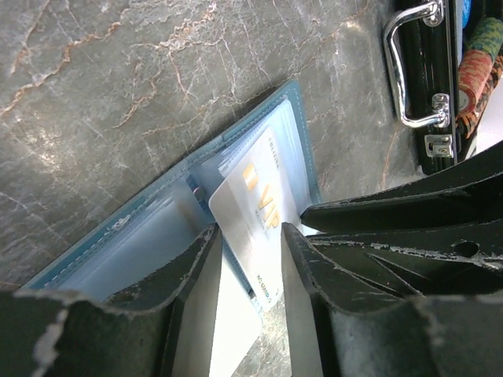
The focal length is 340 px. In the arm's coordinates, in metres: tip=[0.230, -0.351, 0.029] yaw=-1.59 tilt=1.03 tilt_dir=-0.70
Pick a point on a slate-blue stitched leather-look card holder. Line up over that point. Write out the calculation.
Slate-blue stitched leather-look card holder: at (151, 229)
Where the gripper would land: (240, 229)
Offset right in the picture ≈ -0.037 m
Offset up in the picture ≈ 0.005 m
Picture right, in the arm's axes = (cos(yaw), sin(yaw)) = (cos(-1.59), sin(-1.59)) = (-0.019, -1.000)
Picture up, in the arm's axes = (-sin(yaw), cos(yaw)) = (1.000, -0.019)
Move = offset right * picture right + offset up * picture up = -0.037 * (-0.019, -1.000) + 0.005 * (1.000, -0.019) = (0.006, 0.037) m
New position = tip + move = (0.230, -0.351) + (0.006, 0.037) = (0.236, -0.314) m
Length of the move = sqrt(0.006^2 + 0.037^2) = 0.037 m
Lined up already (within 0.02 m)? 0.037 >= 0.02, so no
